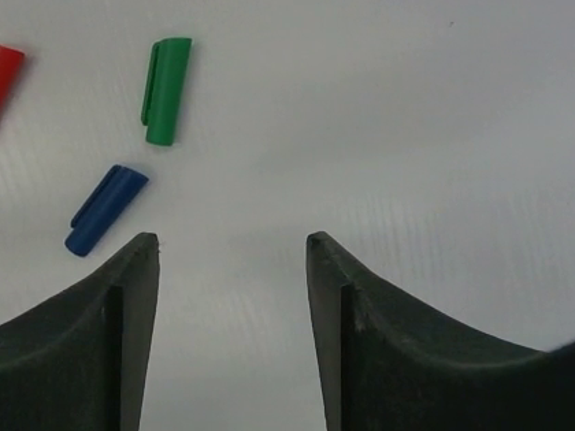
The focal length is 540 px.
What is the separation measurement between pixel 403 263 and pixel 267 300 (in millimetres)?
62

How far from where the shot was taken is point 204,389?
0.788 feet

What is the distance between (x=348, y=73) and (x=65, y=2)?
0.376 ft

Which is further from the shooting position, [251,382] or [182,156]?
[251,382]

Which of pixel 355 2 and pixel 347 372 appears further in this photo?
pixel 355 2

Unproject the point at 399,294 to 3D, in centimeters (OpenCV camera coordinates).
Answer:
(2.0, 1.4, 10.1)

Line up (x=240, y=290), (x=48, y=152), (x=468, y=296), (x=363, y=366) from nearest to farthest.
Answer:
(x=363, y=366)
(x=48, y=152)
(x=240, y=290)
(x=468, y=296)

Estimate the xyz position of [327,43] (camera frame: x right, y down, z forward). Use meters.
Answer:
(0.016, -0.069, 0.215)

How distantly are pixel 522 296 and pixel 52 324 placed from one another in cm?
22.8

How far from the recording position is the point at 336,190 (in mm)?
230

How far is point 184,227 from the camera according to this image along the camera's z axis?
0.728ft

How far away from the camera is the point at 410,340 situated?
0.08 meters

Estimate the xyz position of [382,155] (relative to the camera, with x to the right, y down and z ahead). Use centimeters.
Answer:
(4.0, -2.5, 23.0)

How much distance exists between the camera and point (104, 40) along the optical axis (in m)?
0.20

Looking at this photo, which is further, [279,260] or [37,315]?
[279,260]

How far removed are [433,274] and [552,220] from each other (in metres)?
0.06

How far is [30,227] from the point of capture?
210mm

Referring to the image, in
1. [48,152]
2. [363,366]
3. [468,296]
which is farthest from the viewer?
[468,296]

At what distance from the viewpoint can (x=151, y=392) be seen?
0.24m

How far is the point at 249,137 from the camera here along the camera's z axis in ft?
0.71

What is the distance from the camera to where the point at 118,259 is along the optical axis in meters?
0.12

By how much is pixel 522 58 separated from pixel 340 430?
186mm

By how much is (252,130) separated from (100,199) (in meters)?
0.07
